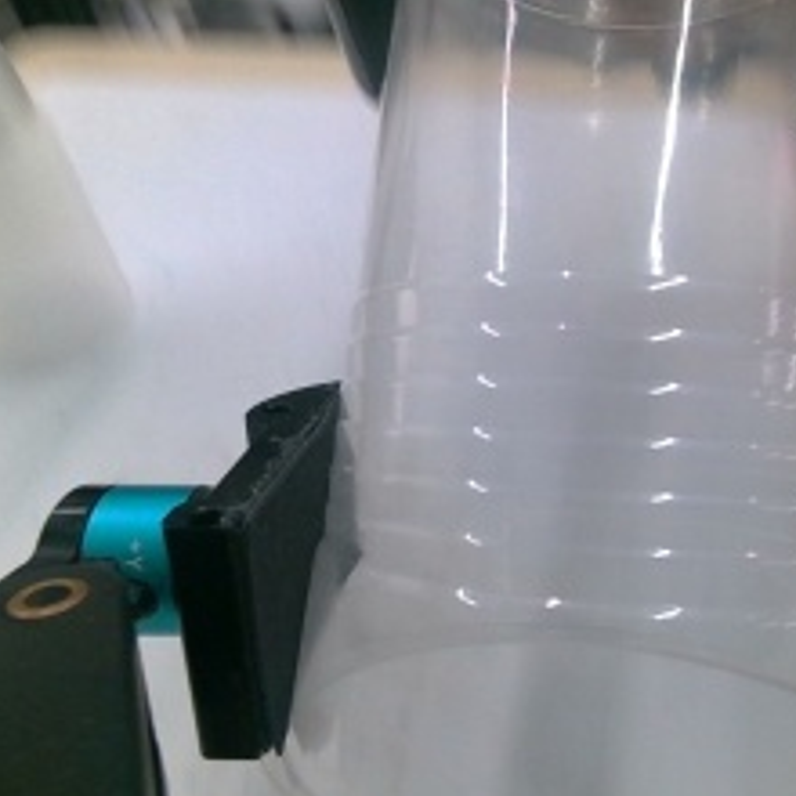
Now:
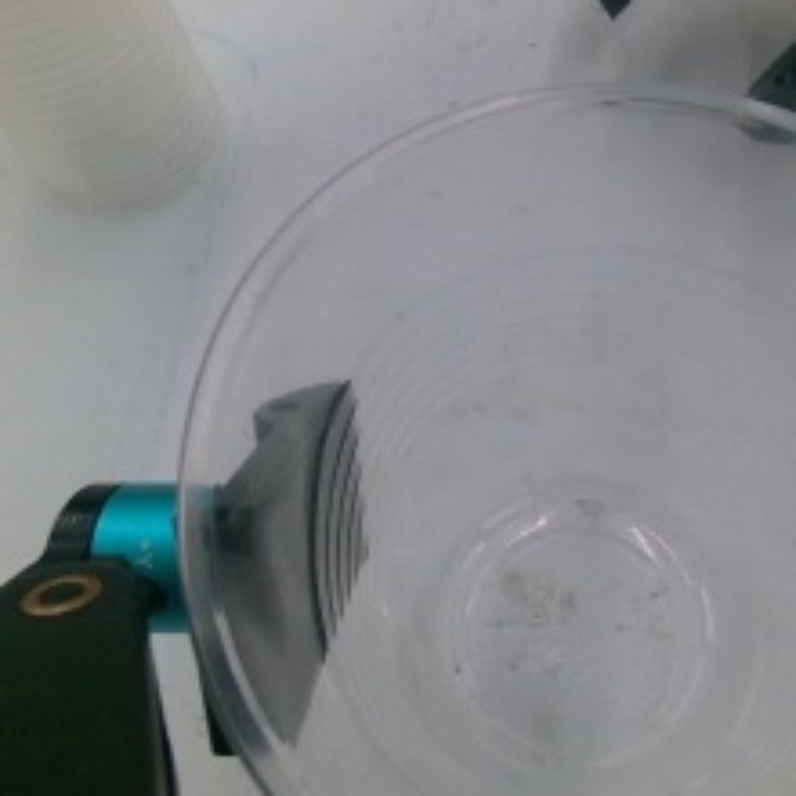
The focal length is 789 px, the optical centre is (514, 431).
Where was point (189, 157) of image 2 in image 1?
[93, 332]
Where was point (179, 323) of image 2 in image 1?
[44, 459]
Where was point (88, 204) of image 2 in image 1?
out of view
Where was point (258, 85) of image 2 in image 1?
[172, 287]
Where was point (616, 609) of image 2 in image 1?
hidden
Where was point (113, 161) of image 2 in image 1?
[23, 327]
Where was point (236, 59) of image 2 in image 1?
[160, 270]
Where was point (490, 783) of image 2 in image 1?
hidden
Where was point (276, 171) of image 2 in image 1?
[166, 349]
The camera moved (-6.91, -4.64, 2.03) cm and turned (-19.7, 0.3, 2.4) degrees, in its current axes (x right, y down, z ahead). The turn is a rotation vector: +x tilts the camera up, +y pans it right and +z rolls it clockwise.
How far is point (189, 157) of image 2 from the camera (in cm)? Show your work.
Same point in image 1: (93, 332)
Lens distortion: small
Without the rotation = (93, 332) rotated by (19.7, -0.3, -2.4) degrees = (32, 52)
Parallax in x = 32 - 189 = -157 px
Pixels from centre = 32 - 514 = -482 px
Depth = (focal length · move right - pixels from centre · move ahead) / parallax = (789 · (-6.91) - (-482) · 2.03) / (-157) = (-5451.99 - (-978.46)) / (-157) = -4473.53 / (-157) = 28.5 cm
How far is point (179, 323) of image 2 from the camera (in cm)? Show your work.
Same point in image 1: (44, 459)
Lens distortion: small
Without the rotation = (44, 459) rotated by (19.7, -0.3, -2.4) degrees = (13, 201)
Parallax in x = 13 - 179 = -166 px
Pixels from centre = 13 - 514 = -501 px
Depth = (focal length · move right - pixels from centre · move ahead) / parallax = (789 · (-6.91) - (-501) · 2.03) / (-166) = (-5451.99 - (-1017.03)) / (-166) = -4434.96 / (-166) = 26.7 cm
